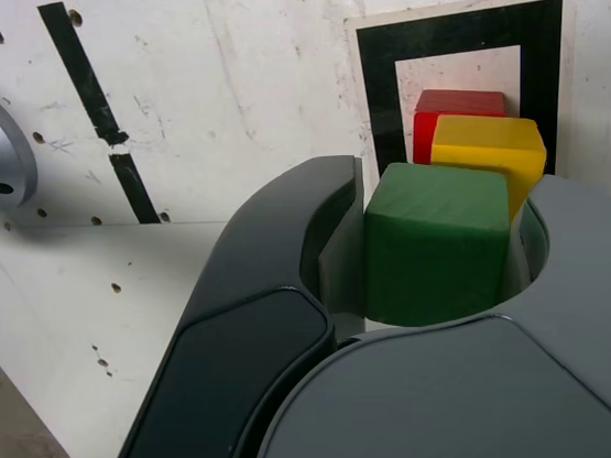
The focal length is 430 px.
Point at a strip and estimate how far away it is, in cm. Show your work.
Location: (123, 164)
Endpoints: (118, 154), (149, 222)
Span in pixels = √((149 − 118)² + (222 − 154)²) = 75 px
True span ≈ 5.3 cm
Depth = focal length × true span / span in pixels = 430 × 5.3 / 75 = 30.4 cm
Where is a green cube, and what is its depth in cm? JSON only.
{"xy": [438, 250], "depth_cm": 11.1}
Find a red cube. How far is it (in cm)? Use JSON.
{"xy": [434, 104], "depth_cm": 19.6}
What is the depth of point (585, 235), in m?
0.080
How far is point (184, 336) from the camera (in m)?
0.070
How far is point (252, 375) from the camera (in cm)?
6.3
